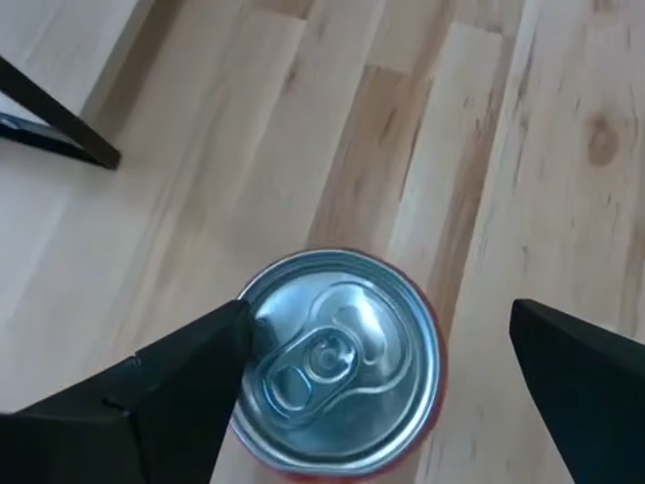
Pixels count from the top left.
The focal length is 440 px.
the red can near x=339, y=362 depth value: 11 cm.
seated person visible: No.
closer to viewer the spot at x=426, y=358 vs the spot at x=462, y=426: The spot at x=426, y=358.
